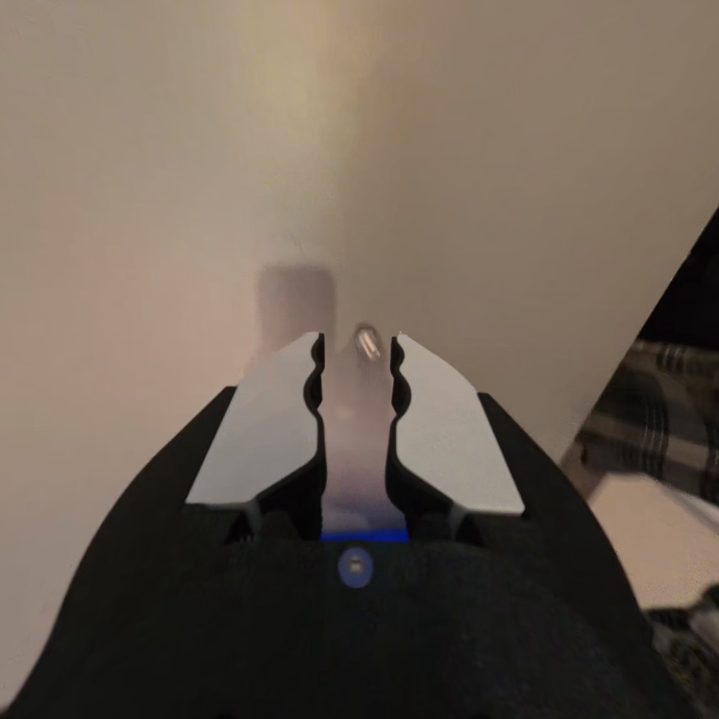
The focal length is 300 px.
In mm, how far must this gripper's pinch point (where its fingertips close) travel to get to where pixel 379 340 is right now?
81

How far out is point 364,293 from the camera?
204mm

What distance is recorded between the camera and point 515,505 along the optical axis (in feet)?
0.207

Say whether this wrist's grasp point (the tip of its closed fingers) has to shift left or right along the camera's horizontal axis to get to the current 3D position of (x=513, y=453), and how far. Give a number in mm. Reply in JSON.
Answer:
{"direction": "right", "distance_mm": 39}

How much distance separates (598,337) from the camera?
25.7 cm

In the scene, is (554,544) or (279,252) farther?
(279,252)

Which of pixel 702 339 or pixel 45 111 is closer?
pixel 45 111

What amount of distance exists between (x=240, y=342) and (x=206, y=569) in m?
0.172

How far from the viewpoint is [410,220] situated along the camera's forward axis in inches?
7.34

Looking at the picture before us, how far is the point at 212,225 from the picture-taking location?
0.555 feet

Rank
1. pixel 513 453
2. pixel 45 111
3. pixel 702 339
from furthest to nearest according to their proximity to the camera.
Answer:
1. pixel 702 339
2. pixel 45 111
3. pixel 513 453

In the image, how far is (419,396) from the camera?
0.298ft

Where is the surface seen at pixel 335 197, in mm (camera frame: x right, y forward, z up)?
(-14, 173, 93)

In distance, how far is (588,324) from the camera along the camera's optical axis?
0.817 ft

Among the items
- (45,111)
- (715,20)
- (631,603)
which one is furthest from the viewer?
(715,20)

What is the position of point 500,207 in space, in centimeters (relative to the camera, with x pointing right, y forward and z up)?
(9.0, 19.2, 9.7)

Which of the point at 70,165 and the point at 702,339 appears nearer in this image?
the point at 70,165

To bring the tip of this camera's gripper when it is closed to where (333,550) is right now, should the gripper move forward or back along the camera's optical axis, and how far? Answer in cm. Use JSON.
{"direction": "back", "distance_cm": 9.2}

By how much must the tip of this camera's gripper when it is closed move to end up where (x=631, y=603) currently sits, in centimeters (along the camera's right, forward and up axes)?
(4.5, -9.5, -4.9)

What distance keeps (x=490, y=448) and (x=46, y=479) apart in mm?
315

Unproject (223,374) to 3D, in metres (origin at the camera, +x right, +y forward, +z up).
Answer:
(-0.096, 0.213, -0.010)

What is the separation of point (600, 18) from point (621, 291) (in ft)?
0.554

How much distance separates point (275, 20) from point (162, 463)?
188 millimetres

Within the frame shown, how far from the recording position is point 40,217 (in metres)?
0.154

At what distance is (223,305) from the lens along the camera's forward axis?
0.627 feet

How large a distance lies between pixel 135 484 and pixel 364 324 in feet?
0.546

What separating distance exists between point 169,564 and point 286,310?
0.534 ft
